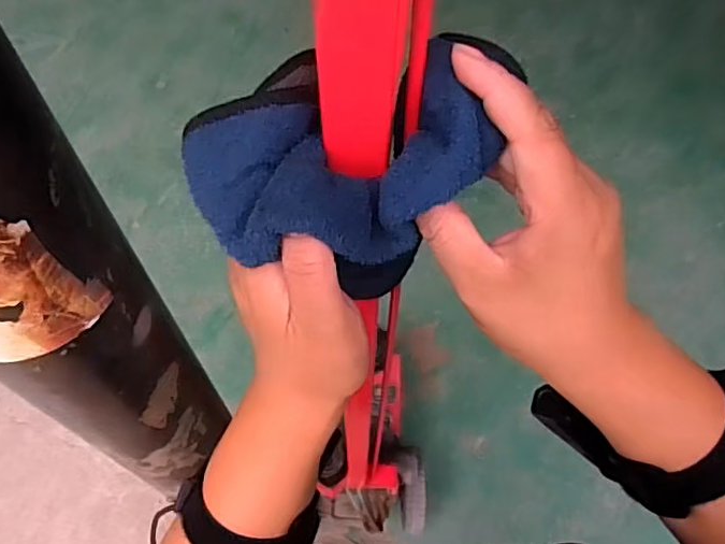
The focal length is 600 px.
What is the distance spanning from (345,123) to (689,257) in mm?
1679

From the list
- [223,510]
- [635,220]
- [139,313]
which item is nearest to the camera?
[223,510]

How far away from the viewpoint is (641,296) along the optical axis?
161.0cm

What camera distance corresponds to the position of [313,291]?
0.795 ft

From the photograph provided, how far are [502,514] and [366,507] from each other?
36.6 cm

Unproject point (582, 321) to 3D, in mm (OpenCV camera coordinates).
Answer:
(91, 21, 251)

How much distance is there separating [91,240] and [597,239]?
23.3cm

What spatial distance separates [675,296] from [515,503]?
0.723 meters

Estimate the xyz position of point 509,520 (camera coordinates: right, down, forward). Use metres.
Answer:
(0.320, 0.543, 1.316)

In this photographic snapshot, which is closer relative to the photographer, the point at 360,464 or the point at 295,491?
the point at 295,491

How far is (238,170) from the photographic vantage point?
24.4 cm

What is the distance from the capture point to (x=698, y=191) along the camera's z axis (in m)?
1.853

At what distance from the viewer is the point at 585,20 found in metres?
2.114

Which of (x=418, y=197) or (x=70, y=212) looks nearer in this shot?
(x=418, y=197)

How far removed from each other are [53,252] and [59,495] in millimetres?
1273

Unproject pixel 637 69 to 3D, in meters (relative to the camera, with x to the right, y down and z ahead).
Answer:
(0.861, -0.635, 1.905)

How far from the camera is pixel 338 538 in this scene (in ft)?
4.181

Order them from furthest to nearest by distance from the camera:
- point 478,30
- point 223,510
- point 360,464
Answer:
point 478,30, point 360,464, point 223,510

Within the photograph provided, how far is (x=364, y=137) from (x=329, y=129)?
0.052 feet

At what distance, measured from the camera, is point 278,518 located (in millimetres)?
304

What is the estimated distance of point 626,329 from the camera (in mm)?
265

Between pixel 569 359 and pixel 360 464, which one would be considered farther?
pixel 360 464

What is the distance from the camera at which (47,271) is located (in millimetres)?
271
